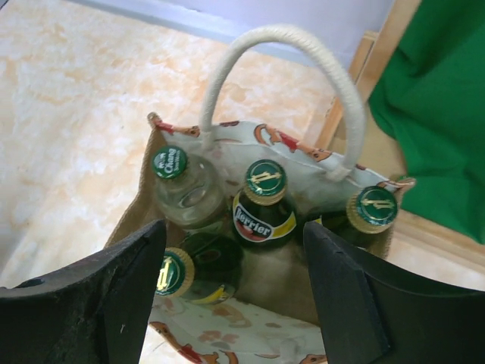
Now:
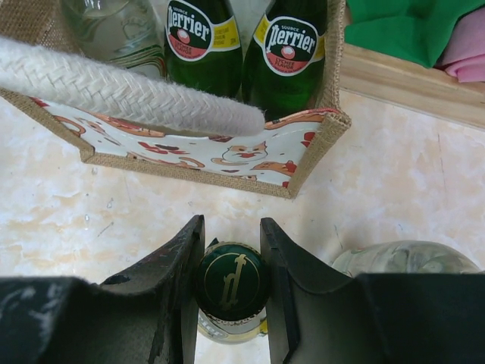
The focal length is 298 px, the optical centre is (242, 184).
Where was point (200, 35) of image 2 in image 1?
[262, 232]
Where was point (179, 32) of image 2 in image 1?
[245, 226]
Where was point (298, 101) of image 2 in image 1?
hidden
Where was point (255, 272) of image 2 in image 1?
moved
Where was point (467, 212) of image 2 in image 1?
out of view
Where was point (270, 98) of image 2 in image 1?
hidden
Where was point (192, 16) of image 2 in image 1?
[257, 223]
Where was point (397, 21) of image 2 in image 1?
[452, 182]
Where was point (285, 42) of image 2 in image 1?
hidden
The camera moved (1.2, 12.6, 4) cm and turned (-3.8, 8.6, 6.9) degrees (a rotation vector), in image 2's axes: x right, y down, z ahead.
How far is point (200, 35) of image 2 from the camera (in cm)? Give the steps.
Match in image 1: (262, 232)
Lens distortion: small
Without the rotation = (262, 232) rotated by (3.8, -8.6, -6.9) degrees = (222, 212)
Disparity in y = 212 − 35 = 177 px
Pixels from centre = 212 − 184 = 28 px
Depth = (focal length × move down − pixels from centre × move ahead) ÷ disparity = (298 × 12.6 − 28 × 4) ÷ 177 = (3754.8 − 112) ÷ 177 = 3642.8 ÷ 177 = 20.6 cm
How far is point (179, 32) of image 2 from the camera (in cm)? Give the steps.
Match in image 1: (245, 226)
Lens distortion: small
Without the rotation = (245, 226) rotated by (3.8, -8.6, -6.9) degrees = (204, 208)
Disparity in y = 208 − 32 = 176 px
Pixels from centre = 208 − 184 = 24 px
Depth = (focal length × move down − pixels from centre × move ahead) ÷ disparity = (298 × 12.6 − 24 × 4) ÷ 176 = (3754.8 − 96) ÷ 176 = 3658.8 ÷ 176 = 20.8 cm
